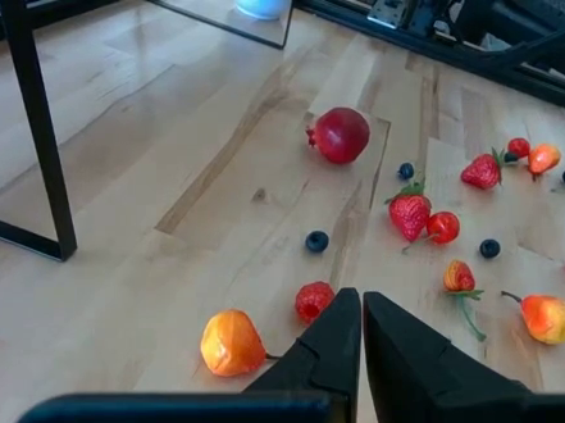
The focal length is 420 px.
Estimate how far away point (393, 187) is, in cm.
38.3
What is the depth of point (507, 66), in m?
0.692
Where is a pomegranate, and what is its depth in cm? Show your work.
Position in the image: (338, 135)
Endpoints: (322, 153), (361, 114)
Apparent size = √((361 - 322)² + (153 - 114)²) = 55 px
Physical size ≈ 4.9 cm
Depth = focal length · physical size / apparent size = 420 · 4.9 / 55 = 37.4 cm
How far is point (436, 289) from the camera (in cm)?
30.7
